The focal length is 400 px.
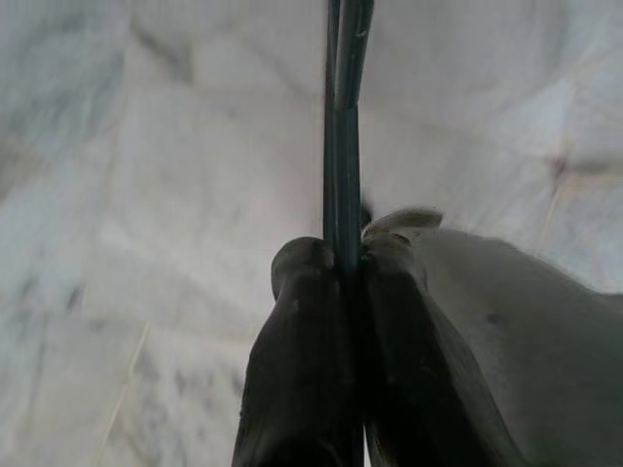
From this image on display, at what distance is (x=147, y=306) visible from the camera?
63.6 cm

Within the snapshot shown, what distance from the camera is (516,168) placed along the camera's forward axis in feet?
2.00

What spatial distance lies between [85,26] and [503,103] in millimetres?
635

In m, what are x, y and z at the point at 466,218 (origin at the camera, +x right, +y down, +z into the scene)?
(0.236, -0.022, 0.623)

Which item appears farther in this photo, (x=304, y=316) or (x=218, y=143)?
(x=218, y=143)

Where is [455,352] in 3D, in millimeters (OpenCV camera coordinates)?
(21, 19, 61)

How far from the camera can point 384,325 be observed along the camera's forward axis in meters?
0.07

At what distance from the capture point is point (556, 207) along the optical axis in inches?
24.42

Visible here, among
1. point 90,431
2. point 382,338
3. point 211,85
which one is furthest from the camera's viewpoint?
point 90,431

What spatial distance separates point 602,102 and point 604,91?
15 mm

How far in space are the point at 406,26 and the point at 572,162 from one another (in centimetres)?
33.0

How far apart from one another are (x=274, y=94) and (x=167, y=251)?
29.5 cm

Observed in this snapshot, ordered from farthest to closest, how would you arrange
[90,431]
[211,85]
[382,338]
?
[90,431]
[211,85]
[382,338]

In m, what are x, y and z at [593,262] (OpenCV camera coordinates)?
(0.444, 0.048, 0.634)

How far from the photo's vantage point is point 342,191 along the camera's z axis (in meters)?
0.09

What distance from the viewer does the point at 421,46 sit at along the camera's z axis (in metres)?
0.58

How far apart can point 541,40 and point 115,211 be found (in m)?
0.69

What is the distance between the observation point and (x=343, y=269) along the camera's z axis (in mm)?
85

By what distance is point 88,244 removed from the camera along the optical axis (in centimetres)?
62.3

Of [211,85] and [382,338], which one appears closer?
[382,338]

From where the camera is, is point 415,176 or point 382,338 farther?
point 415,176

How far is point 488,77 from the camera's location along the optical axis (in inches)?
23.09

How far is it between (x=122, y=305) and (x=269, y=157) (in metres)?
0.34
